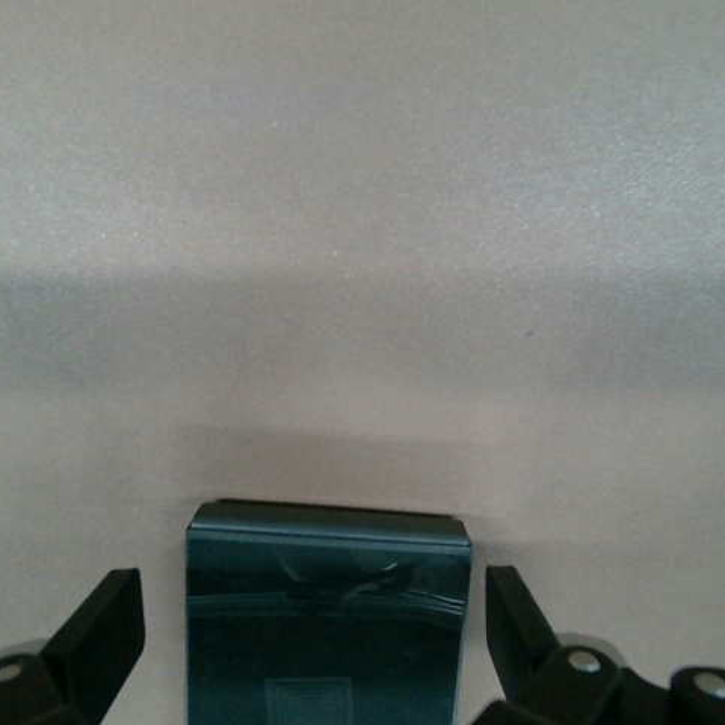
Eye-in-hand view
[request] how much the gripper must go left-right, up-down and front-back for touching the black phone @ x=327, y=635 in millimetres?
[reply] Head 4 mm right, 3 mm down and 23 mm back.
